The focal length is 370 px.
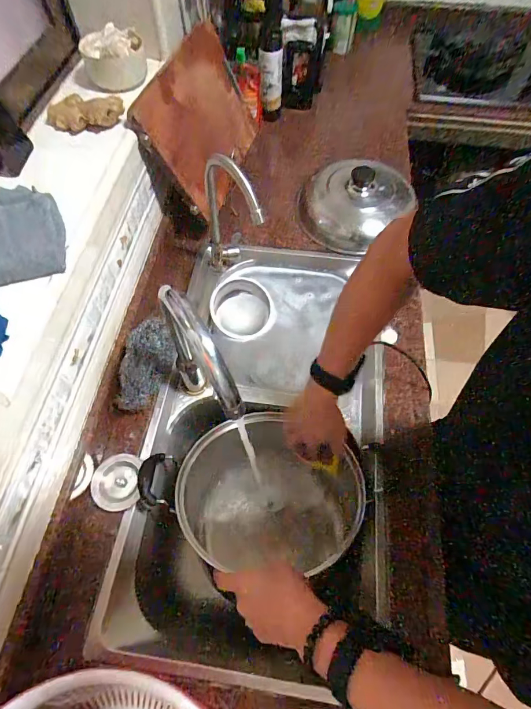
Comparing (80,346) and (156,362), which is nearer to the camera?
(80,346)

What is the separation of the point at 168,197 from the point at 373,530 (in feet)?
2.309

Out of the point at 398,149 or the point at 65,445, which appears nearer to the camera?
the point at 65,445

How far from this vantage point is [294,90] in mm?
1069

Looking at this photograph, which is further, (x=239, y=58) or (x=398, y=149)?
(x=398, y=149)

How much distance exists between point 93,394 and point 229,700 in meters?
0.446

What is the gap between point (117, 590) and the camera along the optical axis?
1.738 ft

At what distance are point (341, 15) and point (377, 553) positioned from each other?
143.3cm

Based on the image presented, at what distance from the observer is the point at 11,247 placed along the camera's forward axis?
47.4 centimetres

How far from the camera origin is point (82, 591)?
20.08 inches

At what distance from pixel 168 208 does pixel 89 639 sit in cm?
70.6

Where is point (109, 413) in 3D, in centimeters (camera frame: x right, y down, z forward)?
(-25.0, 9.5, 59.4)

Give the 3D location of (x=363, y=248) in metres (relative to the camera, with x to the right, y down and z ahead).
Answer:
(0.211, -0.229, 0.801)

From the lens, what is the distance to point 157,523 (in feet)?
1.958

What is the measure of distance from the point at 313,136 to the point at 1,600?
1.031 meters

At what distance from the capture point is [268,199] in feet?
3.225

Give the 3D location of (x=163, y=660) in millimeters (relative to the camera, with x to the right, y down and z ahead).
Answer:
(-133, 400, 488)

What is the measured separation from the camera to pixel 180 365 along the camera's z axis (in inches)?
23.31

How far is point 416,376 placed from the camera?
65.5 cm

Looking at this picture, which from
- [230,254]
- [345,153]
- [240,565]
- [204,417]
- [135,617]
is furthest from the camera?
[345,153]

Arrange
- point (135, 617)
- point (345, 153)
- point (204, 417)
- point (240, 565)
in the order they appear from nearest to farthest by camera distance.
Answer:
point (135, 617)
point (240, 565)
point (204, 417)
point (345, 153)

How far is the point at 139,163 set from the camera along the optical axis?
0.658 metres

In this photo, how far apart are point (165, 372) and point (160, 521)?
242mm
